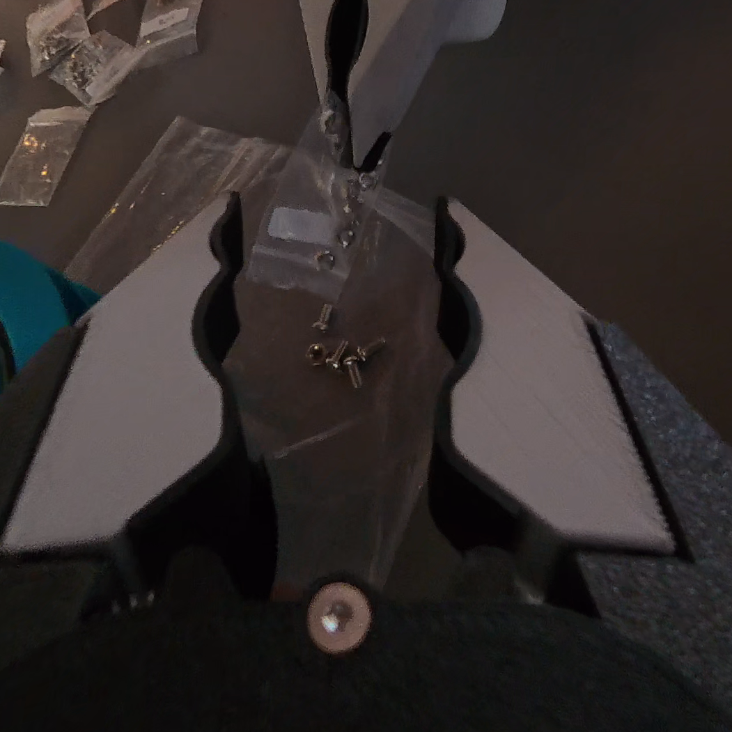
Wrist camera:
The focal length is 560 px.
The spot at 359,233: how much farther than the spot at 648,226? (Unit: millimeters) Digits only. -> 26
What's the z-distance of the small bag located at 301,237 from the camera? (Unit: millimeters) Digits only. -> 169
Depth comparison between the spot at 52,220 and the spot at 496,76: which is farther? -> spot at 52,220
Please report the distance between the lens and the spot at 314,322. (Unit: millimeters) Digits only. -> 195
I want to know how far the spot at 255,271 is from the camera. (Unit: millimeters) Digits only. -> 174
